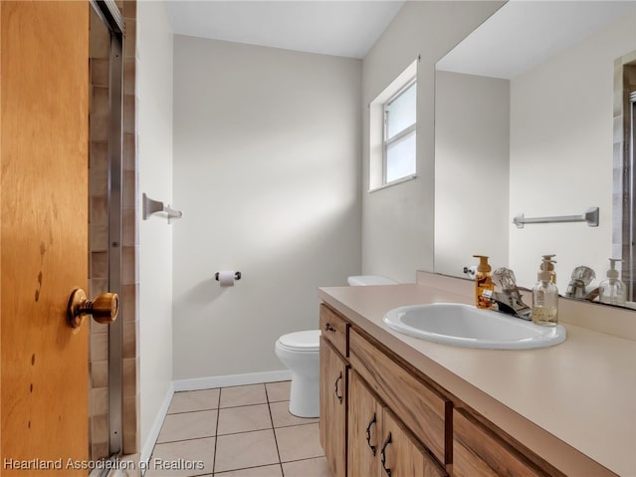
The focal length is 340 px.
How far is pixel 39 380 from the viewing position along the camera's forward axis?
1.63 feet

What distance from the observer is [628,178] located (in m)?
0.86

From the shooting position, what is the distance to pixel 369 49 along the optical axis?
2554 millimetres

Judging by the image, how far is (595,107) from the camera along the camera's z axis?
3.13 ft

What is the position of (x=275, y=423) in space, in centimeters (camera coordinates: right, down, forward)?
(-25, 108, 198)

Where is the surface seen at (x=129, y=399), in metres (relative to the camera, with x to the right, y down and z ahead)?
(-0.82, 0.70, 1.48)

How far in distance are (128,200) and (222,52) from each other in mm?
1555

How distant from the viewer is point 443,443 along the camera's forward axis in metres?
0.67

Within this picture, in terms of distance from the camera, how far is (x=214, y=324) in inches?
97.2

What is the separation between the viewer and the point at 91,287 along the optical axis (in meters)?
1.41

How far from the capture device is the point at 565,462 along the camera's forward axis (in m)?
0.43

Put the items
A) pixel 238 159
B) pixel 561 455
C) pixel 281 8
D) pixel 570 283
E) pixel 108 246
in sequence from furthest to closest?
pixel 238 159 → pixel 281 8 → pixel 108 246 → pixel 570 283 → pixel 561 455

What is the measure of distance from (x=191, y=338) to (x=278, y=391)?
0.72m

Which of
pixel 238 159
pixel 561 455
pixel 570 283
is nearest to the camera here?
pixel 561 455

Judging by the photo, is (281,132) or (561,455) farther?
(281,132)

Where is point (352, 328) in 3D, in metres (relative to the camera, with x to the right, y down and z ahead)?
(0.12, 0.31, 1.20)

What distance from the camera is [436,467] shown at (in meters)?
0.69

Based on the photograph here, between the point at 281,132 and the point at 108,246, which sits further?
the point at 281,132

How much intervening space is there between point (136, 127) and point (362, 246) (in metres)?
1.78

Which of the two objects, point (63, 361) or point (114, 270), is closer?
point (63, 361)

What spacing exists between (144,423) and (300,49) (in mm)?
2595

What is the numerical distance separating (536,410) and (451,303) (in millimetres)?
798

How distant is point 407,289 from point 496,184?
0.61 metres
